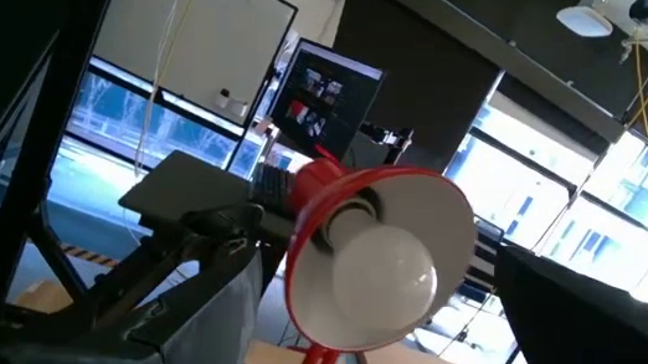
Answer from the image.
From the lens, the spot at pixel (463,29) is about 313.3 centimetres away.
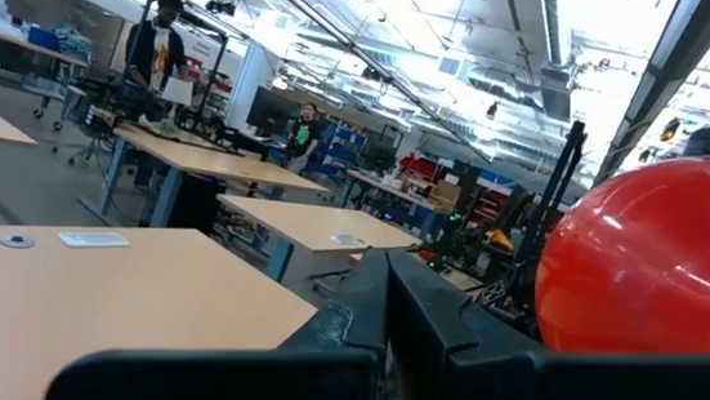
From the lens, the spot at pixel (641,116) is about 293.5 centimetres away.
